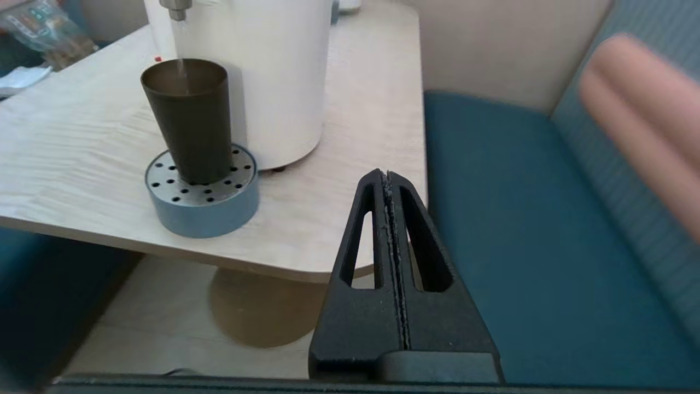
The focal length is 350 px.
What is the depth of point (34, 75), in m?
1.118
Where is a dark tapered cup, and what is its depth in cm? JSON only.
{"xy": [189, 120], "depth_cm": 32.9}
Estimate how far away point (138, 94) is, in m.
0.598
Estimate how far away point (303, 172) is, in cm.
49.7
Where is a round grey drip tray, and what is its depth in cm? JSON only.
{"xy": [202, 200], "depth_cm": 37.0}
